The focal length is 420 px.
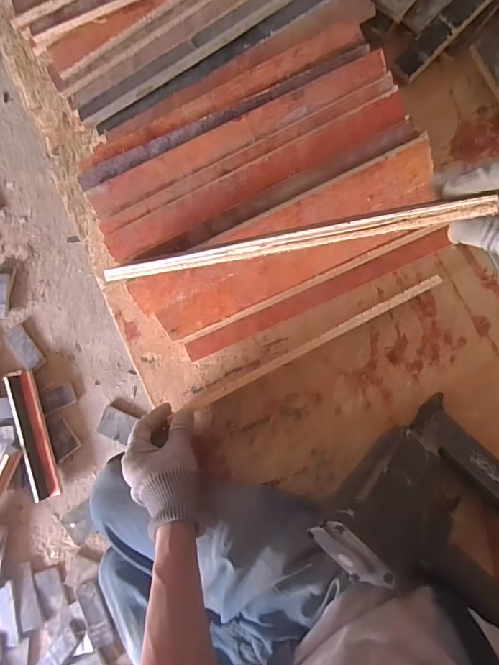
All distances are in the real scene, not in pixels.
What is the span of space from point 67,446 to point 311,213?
1119 millimetres

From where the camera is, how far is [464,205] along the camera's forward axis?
0.309 metres

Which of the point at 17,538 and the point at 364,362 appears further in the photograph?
the point at 17,538

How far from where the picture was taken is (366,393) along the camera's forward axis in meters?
0.545

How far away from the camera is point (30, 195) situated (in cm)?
137.2

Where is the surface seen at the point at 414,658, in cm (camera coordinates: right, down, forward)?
(13.9, 27.5, 34.5)

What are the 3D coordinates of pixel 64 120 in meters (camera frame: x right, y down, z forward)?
(-0.282, -0.323, 0.647)

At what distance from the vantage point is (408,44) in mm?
546

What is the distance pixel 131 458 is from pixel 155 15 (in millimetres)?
581

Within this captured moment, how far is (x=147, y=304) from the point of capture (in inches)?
20.21

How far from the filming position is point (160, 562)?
401 mm

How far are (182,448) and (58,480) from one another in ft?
3.192

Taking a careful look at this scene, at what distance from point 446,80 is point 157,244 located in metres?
0.434

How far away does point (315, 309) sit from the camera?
0.560m

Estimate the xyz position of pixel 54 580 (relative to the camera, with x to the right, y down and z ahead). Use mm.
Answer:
(-591, 752, 1253)

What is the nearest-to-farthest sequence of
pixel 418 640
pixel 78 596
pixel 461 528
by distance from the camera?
pixel 418 640 → pixel 461 528 → pixel 78 596

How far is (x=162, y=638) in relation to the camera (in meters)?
0.353

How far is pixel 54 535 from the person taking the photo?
127.0cm

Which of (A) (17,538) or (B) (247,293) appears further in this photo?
(A) (17,538)

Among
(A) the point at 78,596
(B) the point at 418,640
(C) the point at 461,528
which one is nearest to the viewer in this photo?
(B) the point at 418,640

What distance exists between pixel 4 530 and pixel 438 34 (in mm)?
1575

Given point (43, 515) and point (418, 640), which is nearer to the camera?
point (418, 640)

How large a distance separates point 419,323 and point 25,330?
1.228m
